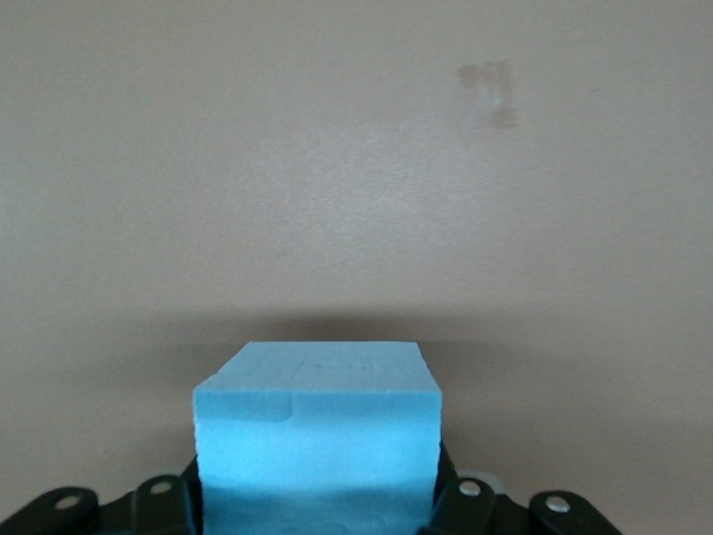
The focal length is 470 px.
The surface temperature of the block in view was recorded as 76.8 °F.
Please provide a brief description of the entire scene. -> A light blue block is situated at the bottom centre of the view, between black gripper parts fitted with metallic fasteners. Behind it is a plain greyish-beige surface bearing a soft shadow and a small tan, tape-like patch towards the upper right.
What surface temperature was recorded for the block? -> 76.8 °F
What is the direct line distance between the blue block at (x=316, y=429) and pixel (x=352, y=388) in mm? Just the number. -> 13
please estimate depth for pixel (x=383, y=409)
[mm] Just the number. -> 115
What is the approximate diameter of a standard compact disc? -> Approximately 12 centimetres
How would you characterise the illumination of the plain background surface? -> Dim and uneven, with a soft central glow
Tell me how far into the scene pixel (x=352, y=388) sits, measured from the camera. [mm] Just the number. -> 117
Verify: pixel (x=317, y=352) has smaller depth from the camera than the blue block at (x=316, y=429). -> No
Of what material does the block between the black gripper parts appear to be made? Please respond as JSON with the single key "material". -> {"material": "foam"}
